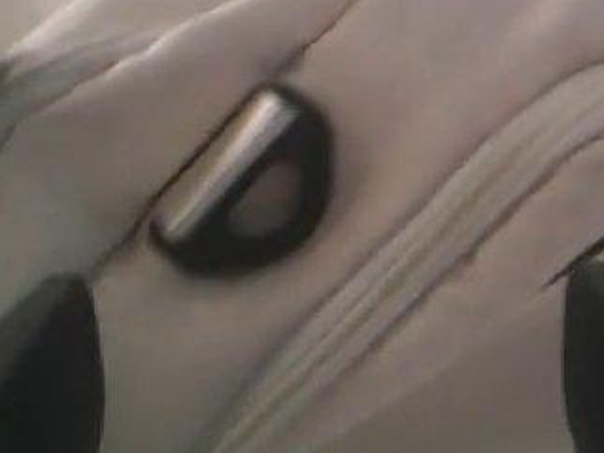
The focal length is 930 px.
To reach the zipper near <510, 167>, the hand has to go right.
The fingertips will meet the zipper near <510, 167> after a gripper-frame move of 5.6 cm right, 3.7 cm down and 13.9 cm forward.
